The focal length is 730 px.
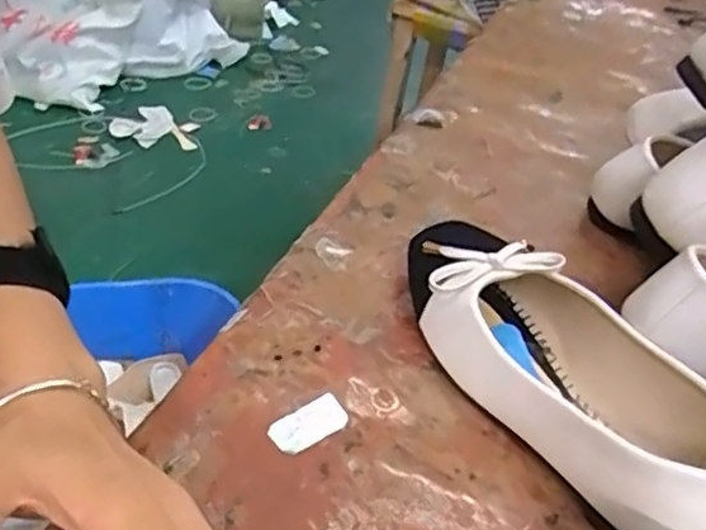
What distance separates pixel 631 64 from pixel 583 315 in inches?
20.78

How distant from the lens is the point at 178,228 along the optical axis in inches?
79.90

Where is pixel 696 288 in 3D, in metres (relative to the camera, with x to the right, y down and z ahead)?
(0.167, 0.011, 0.356)

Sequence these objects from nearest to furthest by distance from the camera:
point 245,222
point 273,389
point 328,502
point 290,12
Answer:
point 328,502, point 273,389, point 245,222, point 290,12

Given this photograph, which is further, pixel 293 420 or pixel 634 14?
pixel 634 14

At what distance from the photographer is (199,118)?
6.660 feet

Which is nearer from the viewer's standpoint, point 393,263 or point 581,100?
point 393,263

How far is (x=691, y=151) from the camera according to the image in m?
0.43

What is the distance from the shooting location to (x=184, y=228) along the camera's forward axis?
2.04 metres

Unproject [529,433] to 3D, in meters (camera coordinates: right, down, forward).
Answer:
(0.084, 0.080, 0.346)

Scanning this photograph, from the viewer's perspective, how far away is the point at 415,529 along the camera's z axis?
12.59 inches

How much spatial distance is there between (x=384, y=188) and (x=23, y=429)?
32.8cm

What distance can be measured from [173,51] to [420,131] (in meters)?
1.74

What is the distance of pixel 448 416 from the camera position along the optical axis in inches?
14.52

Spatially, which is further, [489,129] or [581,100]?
[581,100]

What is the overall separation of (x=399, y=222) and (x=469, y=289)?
12.4cm

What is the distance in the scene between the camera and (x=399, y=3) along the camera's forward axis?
4.865 feet

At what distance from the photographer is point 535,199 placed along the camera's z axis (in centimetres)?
54.7

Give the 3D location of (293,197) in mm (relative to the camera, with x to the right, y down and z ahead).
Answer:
(-170, -194, 2075)

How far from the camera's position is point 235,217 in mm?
2062

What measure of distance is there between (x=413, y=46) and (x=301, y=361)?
1.26 meters

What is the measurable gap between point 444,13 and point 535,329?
1179 millimetres

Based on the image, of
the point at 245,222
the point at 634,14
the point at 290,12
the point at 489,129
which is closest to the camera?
the point at 489,129
